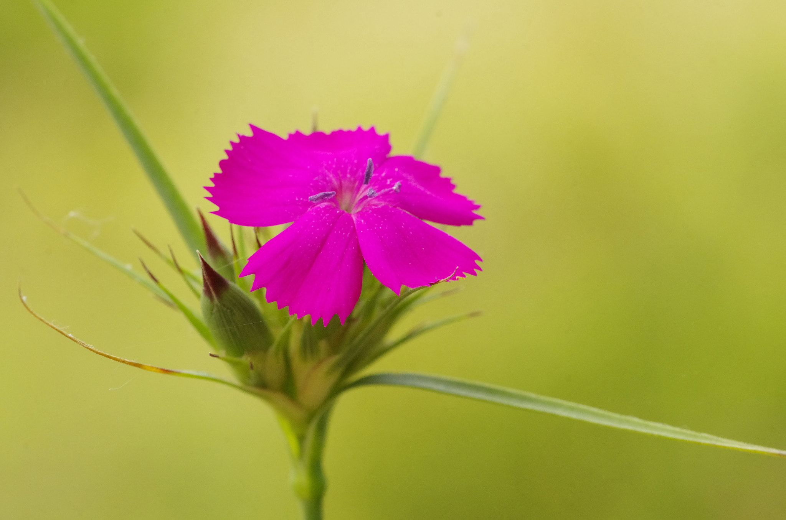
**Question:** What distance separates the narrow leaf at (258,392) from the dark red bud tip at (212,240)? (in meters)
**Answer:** 0.014 m

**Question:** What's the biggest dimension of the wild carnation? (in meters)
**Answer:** 0.023 m

